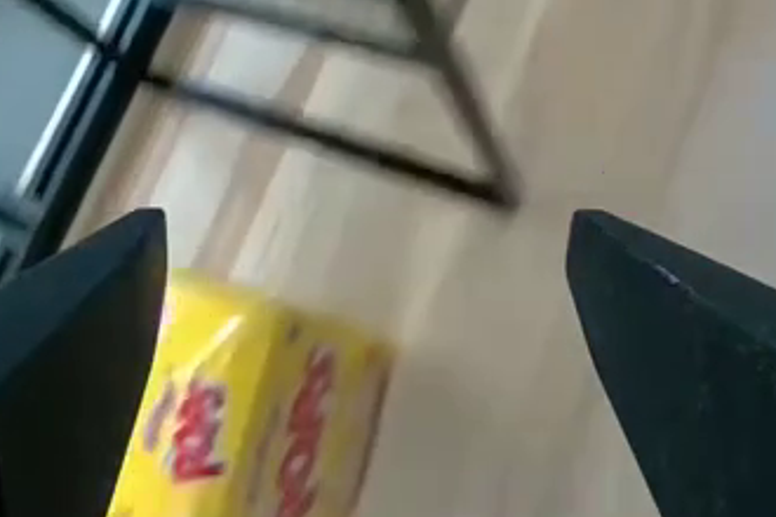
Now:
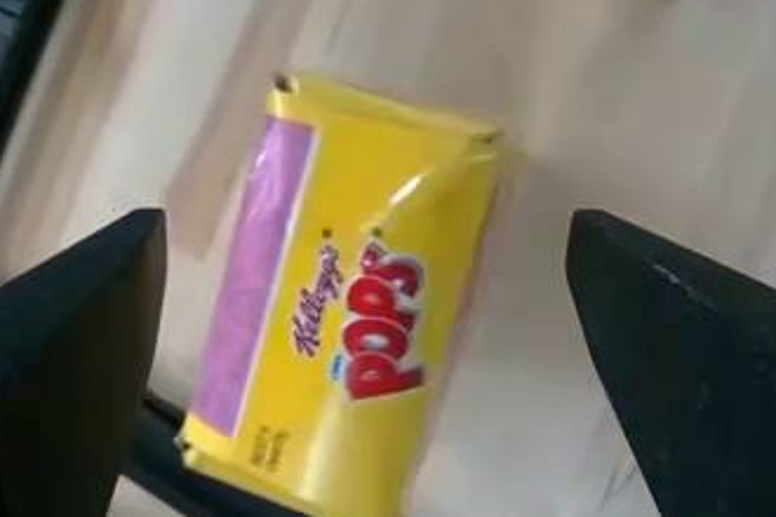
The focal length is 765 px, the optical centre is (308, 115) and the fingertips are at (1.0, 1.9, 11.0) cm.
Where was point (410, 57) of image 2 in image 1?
[317, 277]
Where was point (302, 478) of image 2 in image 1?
out of view
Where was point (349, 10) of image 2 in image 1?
[274, 239]
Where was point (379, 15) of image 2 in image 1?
[297, 238]
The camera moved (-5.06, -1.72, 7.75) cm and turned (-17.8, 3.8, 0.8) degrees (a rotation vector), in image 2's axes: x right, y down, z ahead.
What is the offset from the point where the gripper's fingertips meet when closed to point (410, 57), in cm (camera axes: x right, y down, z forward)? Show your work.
Same point in image 1: (317, 277)
Lens distortion: small
With the camera's turn undone = (317, 277) rotated by (17.8, -3.8, -0.8) degrees = (267, 37)
Disparity in x = 267 - 410 = -143 px
Pixels from centre = 267 - 308 = -41 px
Depth = (focal length × move right - pixels from centre × move ahead) / disparity = (765 × (-5.06) - (-41) × 7.75) / (-143) = (-3870.9 - (-317.75)) / (-143) = -3553.15 / (-143) = 24.8 cm
Right of the camera = (x - centre x) × depth / focal length = (410 - 308) × 24.8 / 765 = 3.3 cm
Down from the camera = (y - centre y) × depth / focal length = (57 - 115) × 24.8 / 765 = -1.9 cm
Offset = (right, down, depth) - fingertips = (3.3, -1.9, 24.8) - (1.0, 1.9, 11.0) = (2.3, -3.8, 13.8) cm
Between the fingers? no
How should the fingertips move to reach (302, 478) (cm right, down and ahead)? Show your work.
Same point in image 1: out of view, so can't triangulate
Depth by eye ≈ 12.4 cm
Right of the camera = (x - centre x) × depth / focal length = (302 - 308) × 12.4 / 765 = -0.1 cm
Down from the camera = (y - centre y) × depth / focal length = (478 - 115) × 12.4 / 765 = 5.9 cm
Offset = (right, down, depth) - fingertips = (-0.1, 5.9, 12.4) - (1.0, 1.9, 11.0) = (-1.1, 4.0, 1.4) cm
Between the fingers? no
